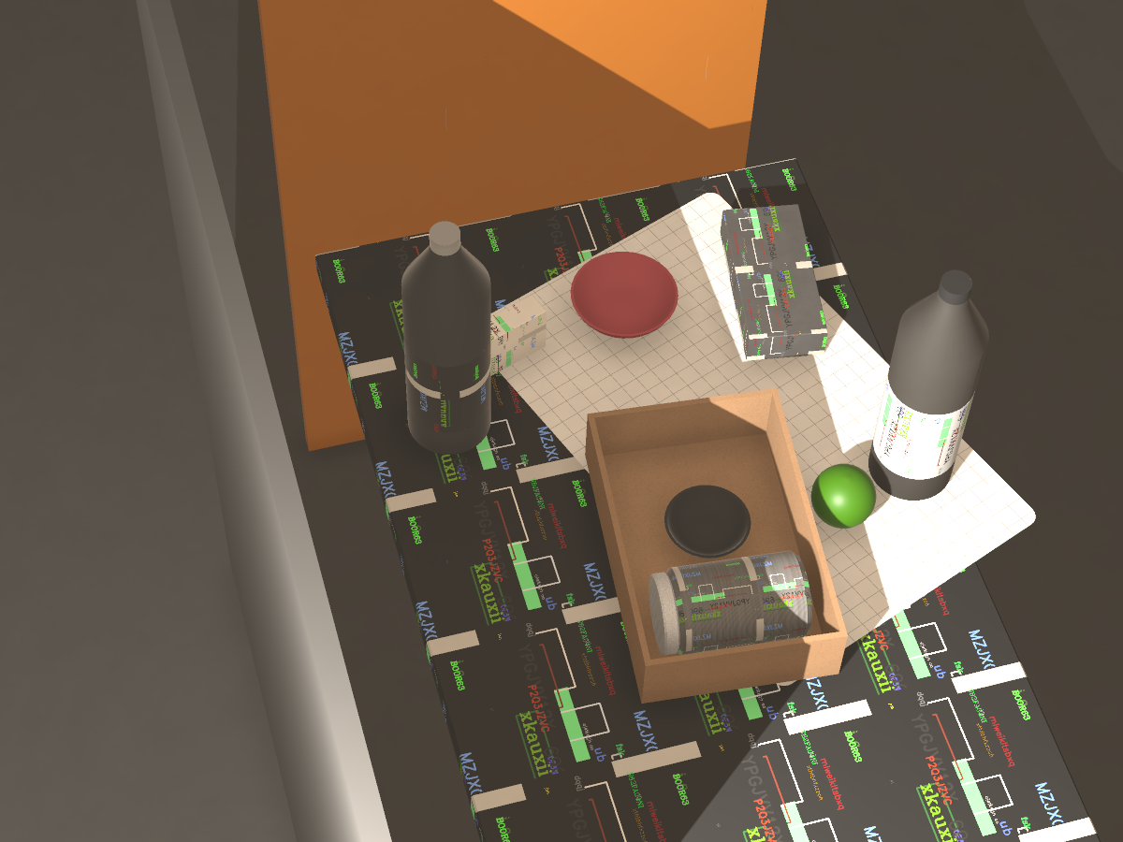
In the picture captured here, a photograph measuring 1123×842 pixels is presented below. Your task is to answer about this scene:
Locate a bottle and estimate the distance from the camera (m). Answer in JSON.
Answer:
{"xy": [447, 344], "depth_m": 2.370}

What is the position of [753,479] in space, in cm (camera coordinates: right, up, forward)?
(20.1, -6.1, 251.4)

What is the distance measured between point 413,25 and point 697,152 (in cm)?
47.3

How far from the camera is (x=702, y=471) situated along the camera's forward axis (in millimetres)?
2518

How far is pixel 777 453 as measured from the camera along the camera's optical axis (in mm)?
2504

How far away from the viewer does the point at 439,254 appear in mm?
2302

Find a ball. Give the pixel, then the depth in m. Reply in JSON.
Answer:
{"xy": [843, 496], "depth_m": 2.435}

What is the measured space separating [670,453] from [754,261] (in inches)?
9.95

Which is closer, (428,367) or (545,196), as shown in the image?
(428,367)

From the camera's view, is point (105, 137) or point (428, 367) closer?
point (428, 367)

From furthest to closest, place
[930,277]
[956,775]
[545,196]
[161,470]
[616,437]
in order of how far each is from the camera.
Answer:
[930,277] > [161,470] > [545,196] > [616,437] > [956,775]

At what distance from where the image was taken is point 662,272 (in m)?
2.639

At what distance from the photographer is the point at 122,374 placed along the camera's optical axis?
3334 millimetres

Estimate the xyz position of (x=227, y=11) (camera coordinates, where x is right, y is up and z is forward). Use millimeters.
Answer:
(-519, 637, 3740)

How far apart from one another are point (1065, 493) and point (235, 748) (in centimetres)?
116.3

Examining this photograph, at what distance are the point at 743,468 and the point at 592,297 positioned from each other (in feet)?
0.888

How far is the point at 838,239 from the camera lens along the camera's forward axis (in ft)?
11.500

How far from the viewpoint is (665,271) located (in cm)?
263.5

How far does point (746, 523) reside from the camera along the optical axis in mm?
2460
